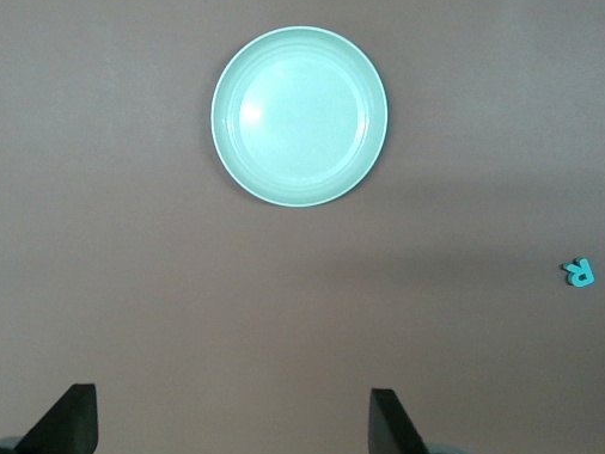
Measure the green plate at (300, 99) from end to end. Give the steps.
Real size ≈ 19.8 cm
Edge pixels: (299, 26), (299, 206)
Size in pixels = 206 − 26 = 180 px
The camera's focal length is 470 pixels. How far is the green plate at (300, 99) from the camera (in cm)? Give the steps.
Distance = focal length × real size ÷ size in pixels = 470 × 19.8 ÷ 180 = 51.7 cm
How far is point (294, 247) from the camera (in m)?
0.579
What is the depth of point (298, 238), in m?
0.576
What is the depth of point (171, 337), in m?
0.609
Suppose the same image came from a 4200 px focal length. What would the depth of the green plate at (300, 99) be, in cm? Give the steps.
Distance = focal length × real size ÷ size in pixels = 4200 × 19.8 ÷ 180 = 462.0 cm
